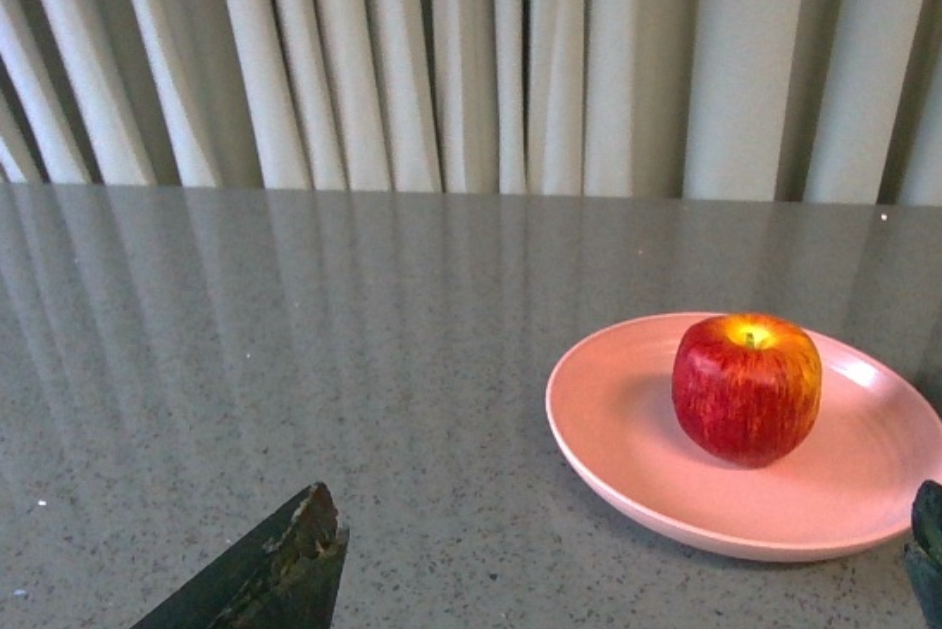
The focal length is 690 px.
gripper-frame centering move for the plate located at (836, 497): 12.4 cm right, 14.9 cm down
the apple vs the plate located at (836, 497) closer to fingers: The apple
